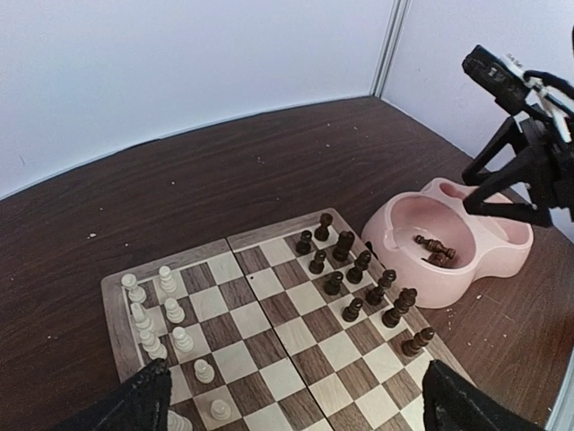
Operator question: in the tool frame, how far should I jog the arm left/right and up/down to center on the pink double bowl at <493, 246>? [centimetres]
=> right by 25.7 centimetres; down by 7.9 centimetres
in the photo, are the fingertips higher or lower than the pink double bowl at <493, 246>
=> lower
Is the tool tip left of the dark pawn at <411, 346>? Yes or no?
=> yes
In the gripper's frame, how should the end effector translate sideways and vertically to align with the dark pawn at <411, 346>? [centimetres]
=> right by 10.4 centimetres; down by 11.7 centimetres
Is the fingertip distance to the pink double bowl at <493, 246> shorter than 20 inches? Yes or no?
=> yes
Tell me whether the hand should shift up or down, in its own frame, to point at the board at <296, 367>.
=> down
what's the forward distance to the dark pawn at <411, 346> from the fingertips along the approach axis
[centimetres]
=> roughly 11.7 centimetres
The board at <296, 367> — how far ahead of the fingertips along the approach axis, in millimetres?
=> roughly 101 millimetres
